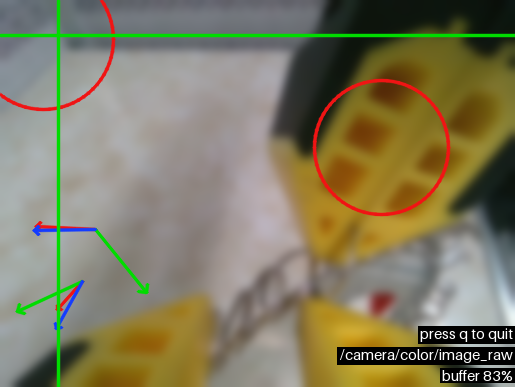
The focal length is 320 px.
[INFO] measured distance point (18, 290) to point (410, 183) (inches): 15.5
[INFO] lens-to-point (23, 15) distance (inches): 23.5
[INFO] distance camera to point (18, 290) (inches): 13.0
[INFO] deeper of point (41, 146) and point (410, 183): point (41, 146)
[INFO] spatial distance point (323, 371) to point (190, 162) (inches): 14.9
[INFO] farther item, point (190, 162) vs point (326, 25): point (190, 162)
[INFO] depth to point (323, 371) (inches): 2.4
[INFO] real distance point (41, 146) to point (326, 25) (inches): 20.5
